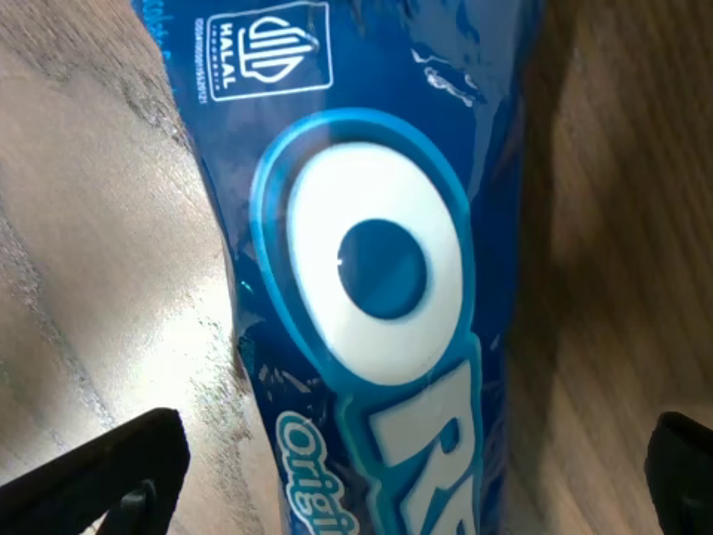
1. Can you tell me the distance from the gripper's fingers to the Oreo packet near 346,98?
68 mm away.
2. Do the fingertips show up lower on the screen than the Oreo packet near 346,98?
Yes.
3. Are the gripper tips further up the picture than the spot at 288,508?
Yes.
